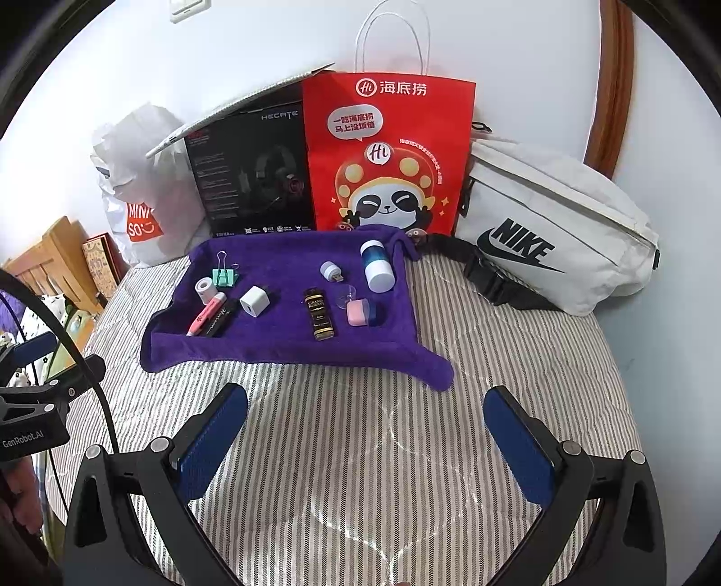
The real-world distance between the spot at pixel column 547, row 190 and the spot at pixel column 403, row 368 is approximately 11.8 inches.
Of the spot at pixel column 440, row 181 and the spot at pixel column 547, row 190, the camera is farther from the spot at pixel column 440, row 181.
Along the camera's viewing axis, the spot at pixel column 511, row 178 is 12.5 inches out.
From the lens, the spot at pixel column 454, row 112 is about 11.4 inches away.
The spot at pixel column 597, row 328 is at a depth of 12.9 inches.
